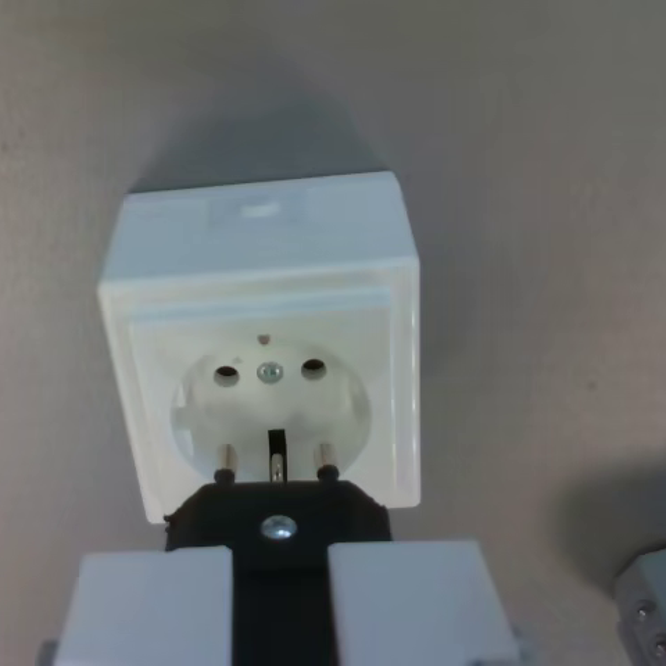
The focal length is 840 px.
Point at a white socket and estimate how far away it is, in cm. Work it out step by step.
Location: (258, 280)
Endpoints: (112, 357), (418, 338)
Apparent size = sqrt((418 - 112)^2 + (357 - 338)^2) = 307 px
Physical size ≈ 5.8 cm
Depth = focal length * physical size / apparent size = 840 * 5.8 / 307 = 15.9 cm
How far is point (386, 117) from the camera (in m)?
0.186
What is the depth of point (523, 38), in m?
0.178
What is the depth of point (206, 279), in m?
0.155
